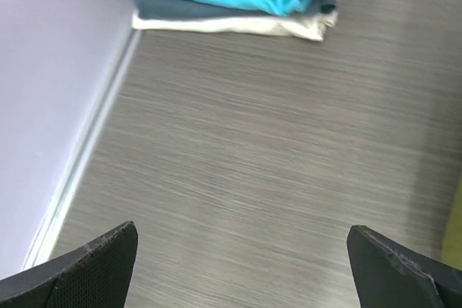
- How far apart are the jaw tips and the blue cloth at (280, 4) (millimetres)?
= 336
